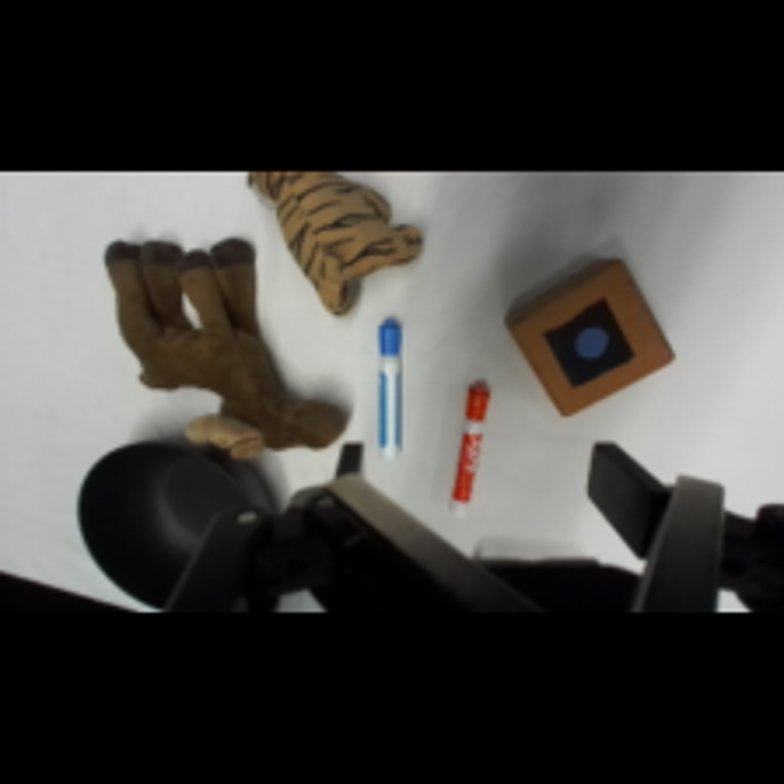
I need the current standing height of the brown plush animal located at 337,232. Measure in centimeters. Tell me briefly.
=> Its top is 7.7 cm up.
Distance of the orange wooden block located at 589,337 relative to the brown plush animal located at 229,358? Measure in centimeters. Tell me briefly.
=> Best guess: 27.4 cm.
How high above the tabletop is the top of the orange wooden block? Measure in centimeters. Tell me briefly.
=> It reaches 3.9 cm.
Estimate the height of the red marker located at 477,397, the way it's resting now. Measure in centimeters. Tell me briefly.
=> I'd say 1.9 cm.
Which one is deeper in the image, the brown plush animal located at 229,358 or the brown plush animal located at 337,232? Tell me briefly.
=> Farther: the brown plush animal located at 229,358
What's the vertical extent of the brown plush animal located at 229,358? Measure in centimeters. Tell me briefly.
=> It stands 5.8 cm high.
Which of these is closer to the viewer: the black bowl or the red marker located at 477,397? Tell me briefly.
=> I'd say the red marker.
